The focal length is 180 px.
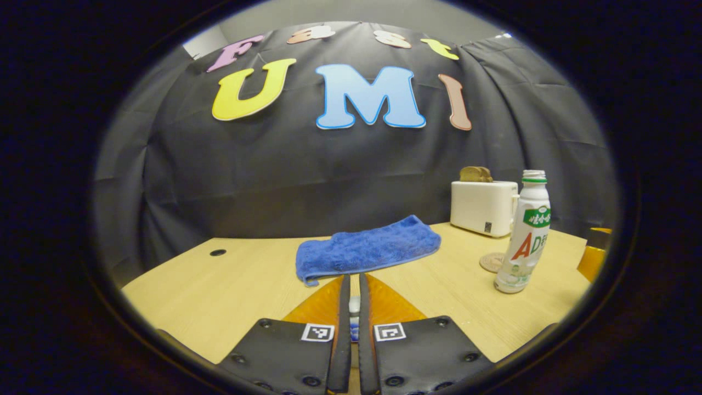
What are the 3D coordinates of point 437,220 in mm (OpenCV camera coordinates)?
(300, 83, 592)

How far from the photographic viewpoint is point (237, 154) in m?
0.460

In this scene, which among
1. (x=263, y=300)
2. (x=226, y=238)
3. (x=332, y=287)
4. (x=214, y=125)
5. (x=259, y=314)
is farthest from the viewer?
(x=226, y=238)

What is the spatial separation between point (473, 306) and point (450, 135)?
61.8 cm

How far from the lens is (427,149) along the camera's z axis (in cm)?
53.8

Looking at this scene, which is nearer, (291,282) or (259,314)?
(259,314)

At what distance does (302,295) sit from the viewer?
252mm

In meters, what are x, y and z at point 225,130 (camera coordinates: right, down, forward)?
(-0.431, -0.267, 0.429)

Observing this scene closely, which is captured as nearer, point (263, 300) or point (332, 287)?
point (332, 287)

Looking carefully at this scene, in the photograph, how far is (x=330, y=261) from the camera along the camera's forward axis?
333 millimetres

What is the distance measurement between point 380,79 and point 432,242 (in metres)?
0.615

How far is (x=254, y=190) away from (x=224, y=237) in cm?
27.7

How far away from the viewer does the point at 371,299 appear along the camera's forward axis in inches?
3.70

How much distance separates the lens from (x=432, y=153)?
1.783 feet

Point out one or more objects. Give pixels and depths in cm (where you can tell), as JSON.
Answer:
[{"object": "bottle", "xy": [524, 236]}, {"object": "white teapot lid", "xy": [355, 304], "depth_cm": 9.2}, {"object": "white toaster", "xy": [482, 207], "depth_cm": 40.5}, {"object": "round coaster", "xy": [491, 263], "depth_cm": 26.0}, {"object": "blue towel", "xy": [367, 249], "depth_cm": 37.6}]

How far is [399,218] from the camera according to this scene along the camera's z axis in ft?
1.856

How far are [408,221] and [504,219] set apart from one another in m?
0.292

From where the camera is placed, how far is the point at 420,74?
1.632 ft
